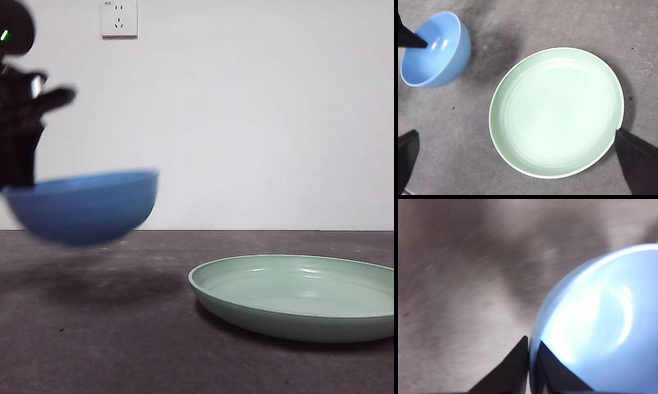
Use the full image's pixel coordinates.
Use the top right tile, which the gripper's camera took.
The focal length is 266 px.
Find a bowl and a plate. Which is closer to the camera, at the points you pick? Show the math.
Bowl: pixel (435, 51), depth ≈ 50.5 cm
Plate: pixel (557, 109), depth ≈ 39.7 cm
Comparison: 39.7 < 50.5
Closer to the camera: plate
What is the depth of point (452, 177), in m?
0.418
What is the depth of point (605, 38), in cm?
43.0
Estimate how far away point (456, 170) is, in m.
0.421
